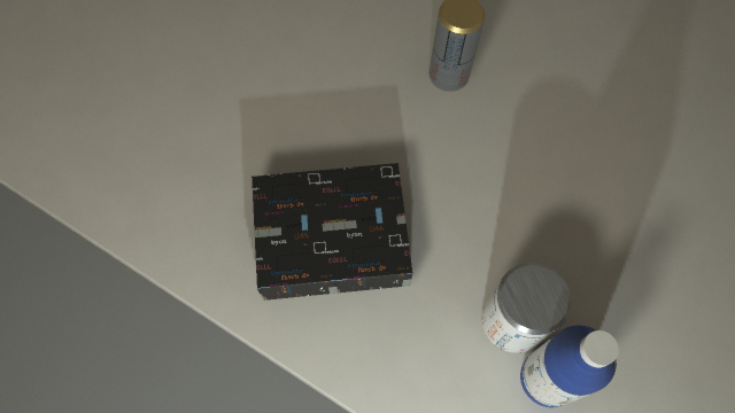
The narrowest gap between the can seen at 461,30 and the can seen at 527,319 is 0.267 metres.
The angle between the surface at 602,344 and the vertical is 90°.
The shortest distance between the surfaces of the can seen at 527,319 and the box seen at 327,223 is 0.087 metres.
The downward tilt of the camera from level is 68°.
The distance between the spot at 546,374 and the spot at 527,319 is 0.055 metres.
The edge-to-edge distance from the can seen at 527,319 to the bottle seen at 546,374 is 0.004 metres.
